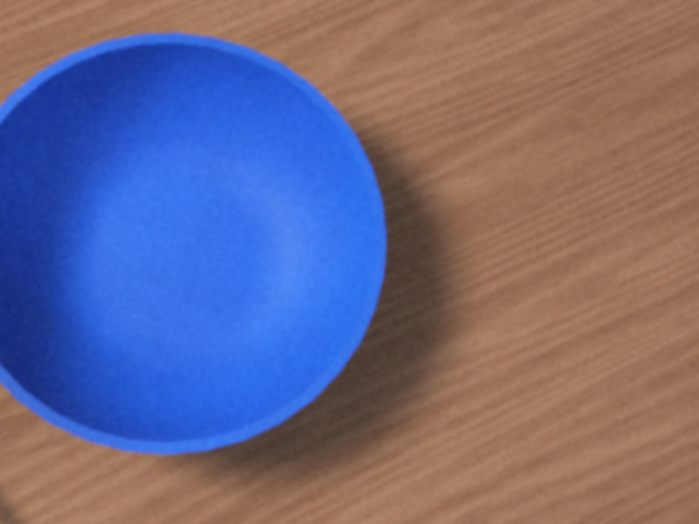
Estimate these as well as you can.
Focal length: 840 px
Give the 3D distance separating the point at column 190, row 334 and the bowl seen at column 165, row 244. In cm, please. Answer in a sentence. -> It comes to 2.8 cm.
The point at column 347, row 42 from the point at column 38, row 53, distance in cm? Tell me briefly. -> Somewhere around 10.0 cm.
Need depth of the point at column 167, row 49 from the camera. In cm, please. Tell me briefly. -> Approximately 24.0 cm.
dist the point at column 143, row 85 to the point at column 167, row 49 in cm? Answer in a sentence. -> That's roughly 1.4 cm.
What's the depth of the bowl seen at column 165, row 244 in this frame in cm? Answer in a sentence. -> Its depth is about 25.2 cm.
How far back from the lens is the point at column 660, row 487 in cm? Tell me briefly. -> Looks like 26.2 cm.
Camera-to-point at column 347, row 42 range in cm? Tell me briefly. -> Maybe 28.2 cm.
